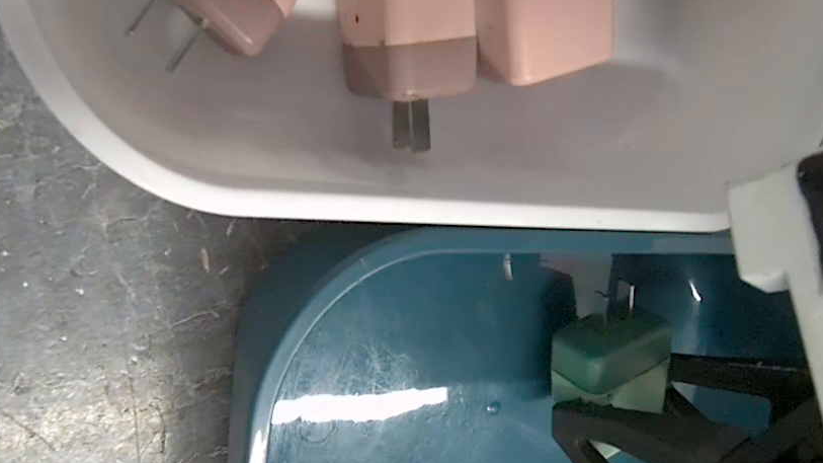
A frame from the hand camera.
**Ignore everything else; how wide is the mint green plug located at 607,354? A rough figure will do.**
Around 2 in.

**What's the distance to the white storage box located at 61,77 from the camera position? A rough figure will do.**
Around 5 in.

